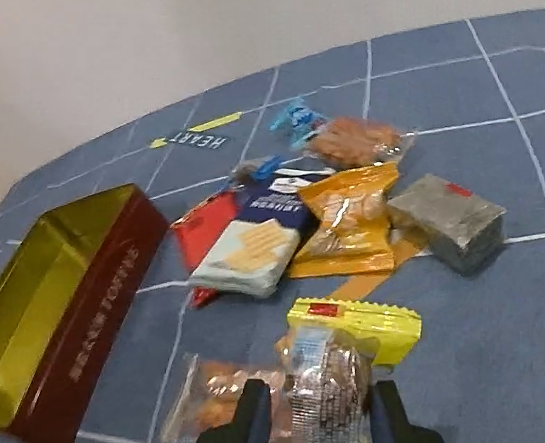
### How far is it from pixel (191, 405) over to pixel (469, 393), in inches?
That's roughly 6.2 inches.

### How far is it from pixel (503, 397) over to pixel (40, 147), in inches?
That's roughly 33.7 inches.

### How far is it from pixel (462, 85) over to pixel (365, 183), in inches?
That's roughly 6.9 inches.

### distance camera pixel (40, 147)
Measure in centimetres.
It's about 76.6 centimetres away.

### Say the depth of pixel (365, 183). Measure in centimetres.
Depth: 26.9 centimetres.

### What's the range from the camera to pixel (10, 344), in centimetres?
I'd estimate 38.4 centimetres.

